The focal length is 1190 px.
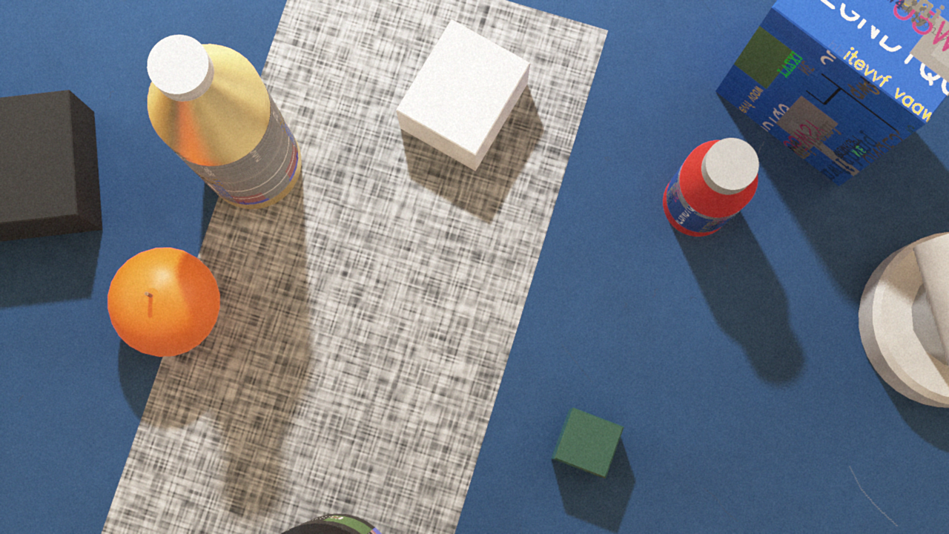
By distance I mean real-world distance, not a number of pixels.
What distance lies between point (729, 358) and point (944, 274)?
0.155m

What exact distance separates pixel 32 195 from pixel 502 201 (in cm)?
29.2

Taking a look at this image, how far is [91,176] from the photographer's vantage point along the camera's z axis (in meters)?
0.767

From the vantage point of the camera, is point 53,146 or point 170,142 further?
point 53,146

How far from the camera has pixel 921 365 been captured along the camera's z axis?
730 mm

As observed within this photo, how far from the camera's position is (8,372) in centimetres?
76.5

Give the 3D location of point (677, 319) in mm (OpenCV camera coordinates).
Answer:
(131, 34, 770)

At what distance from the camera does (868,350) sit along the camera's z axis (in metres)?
0.756

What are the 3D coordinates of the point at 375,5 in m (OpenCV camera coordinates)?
(-0.066, -0.175, 0.801)

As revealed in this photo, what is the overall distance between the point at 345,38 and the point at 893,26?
0.349 meters

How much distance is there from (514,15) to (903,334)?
1.059 feet

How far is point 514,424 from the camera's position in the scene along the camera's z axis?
2.492 ft

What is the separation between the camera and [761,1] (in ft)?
2.631

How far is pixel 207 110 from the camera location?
61.3 cm

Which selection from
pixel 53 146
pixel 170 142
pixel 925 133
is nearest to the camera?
pixel 170 142

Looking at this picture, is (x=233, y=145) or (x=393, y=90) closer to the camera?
(x=233, y=145)

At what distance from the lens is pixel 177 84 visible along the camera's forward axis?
1.916 ft
